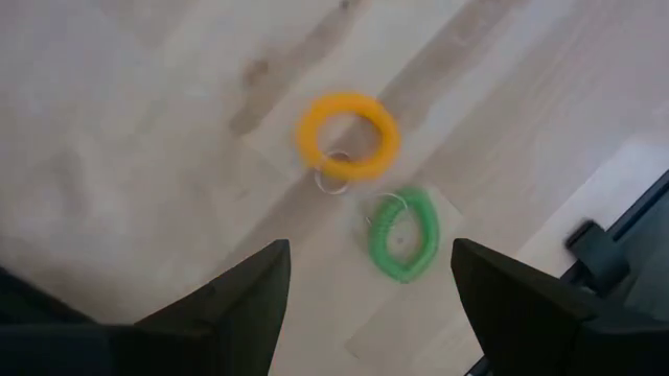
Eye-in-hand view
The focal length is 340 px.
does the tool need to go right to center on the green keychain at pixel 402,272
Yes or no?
yes
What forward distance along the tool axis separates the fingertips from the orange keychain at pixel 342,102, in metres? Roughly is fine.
0.09 metres
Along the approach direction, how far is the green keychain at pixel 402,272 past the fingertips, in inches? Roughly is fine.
4 inches
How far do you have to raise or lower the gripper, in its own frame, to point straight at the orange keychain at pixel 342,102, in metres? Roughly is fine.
0.04 metres up
